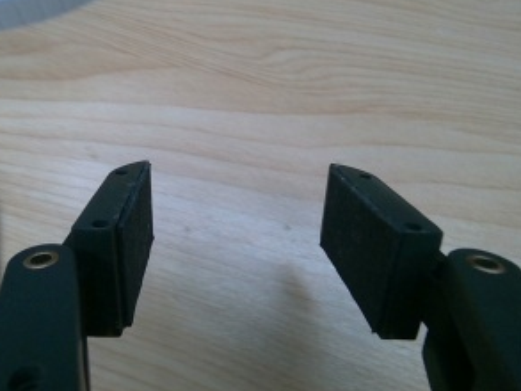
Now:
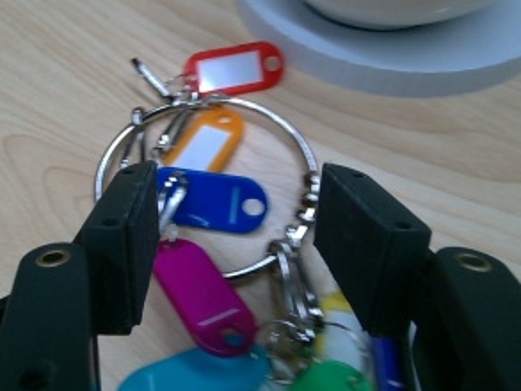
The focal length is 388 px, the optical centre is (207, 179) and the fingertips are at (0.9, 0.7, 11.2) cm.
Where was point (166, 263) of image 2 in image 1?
out of view
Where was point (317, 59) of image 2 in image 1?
out of view
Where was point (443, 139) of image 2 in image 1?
[35, 56]
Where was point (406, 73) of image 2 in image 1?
out of view
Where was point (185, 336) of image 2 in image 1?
out of view
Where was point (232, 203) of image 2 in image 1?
out of view
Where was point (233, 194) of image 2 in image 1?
out of view
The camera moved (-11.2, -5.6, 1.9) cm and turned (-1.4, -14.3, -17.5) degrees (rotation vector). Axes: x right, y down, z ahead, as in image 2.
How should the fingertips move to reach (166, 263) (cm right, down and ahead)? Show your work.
Same point in image 1: out of view, so can't triangulate
Estimated depth: about 13.1 cm
Right of the camera = (x - centre x) * depth / focal length = (166 - 207) * 13.1 / 388 = -1.4 cm
Down from the camera = (y - centre y) * depth / focal length = (263 - 179) * 13.1 / 388 = 2.8 cm
Offset = (right, down, depth) - fingertips = (-1.4, 2.8, 13.1) - (0.9, 0.7, 11.2) = (-2.3, 2.1, 1.9) cm
Between the fingers? no
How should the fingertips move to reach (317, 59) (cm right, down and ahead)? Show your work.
Same point in image 1: out of view, so can't triangulate
Estimated depth: about 17.7 cm
Right of the camera = (x - centre x) * depth / focal length = (317 - 207) * 17.7 / 388 = 5.0 cm
Down from the camera = (y - centre y) * depth / focal length = (59 - 179) * 17.7 / 388 = -5.5 cm
Offset = (right, down, depth) - fingertips = (5.0, -5.5, 17.7) - (0.9, 0.7, 11.2) = (4.1, -6.2, 6.5) cm
Between the fingers? no
